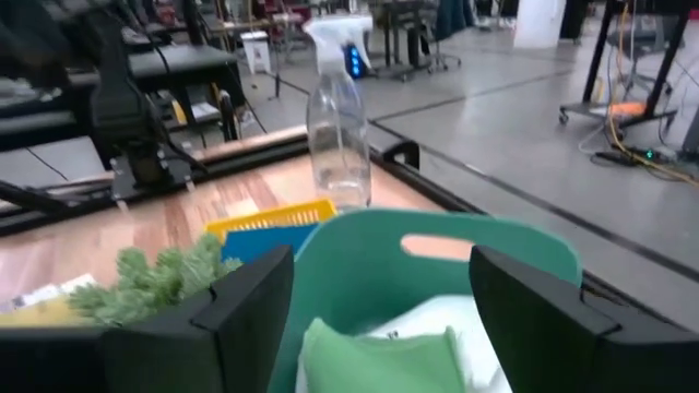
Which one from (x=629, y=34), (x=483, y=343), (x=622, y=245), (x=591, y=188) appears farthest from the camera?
(x=629, y=34)

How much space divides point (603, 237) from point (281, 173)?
1834mm

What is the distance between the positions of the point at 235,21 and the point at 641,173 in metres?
5.055

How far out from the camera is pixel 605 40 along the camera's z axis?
2958mm

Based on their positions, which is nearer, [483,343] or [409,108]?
[483,343]

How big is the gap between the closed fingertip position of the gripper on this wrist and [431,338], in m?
0.149

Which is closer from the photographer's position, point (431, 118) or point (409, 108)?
point (431, 118)

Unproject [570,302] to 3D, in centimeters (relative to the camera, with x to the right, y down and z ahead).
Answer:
(4.3, 2.0, 6.8)

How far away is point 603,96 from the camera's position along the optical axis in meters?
3.153

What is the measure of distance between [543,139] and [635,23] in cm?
108.0

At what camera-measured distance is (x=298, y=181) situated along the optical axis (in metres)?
0.617

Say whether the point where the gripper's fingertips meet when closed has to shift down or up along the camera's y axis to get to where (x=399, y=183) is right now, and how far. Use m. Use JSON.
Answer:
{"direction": "up", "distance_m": 0.043}

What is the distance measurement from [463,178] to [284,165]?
1.970m

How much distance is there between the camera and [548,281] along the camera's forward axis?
7.8 cm

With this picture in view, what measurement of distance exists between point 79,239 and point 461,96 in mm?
4125

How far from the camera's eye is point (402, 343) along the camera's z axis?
0.783 ft

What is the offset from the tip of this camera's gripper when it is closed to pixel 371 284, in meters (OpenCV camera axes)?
(0.009, 0.056, 0.202)

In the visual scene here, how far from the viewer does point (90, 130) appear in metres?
0.925

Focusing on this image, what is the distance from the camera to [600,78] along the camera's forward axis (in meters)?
3.236

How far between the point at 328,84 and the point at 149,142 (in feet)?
1.110

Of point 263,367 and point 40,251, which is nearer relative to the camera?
point 263,367

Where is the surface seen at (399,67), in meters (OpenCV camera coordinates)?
(0.710, -1.908, 5.135)

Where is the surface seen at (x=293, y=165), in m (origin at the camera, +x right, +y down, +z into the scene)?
(-0.108, -0.064, 0.678)

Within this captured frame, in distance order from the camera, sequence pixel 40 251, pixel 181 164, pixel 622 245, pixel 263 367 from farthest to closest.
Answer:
pixel 622 245
pixel 181 164
pixel 40 251
pixel 263 367

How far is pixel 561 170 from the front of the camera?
242.8cm

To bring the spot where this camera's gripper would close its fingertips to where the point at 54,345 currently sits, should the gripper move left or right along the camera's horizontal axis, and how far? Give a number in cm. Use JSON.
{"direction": "left", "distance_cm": 4.0}

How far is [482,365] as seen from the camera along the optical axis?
0.678 ft
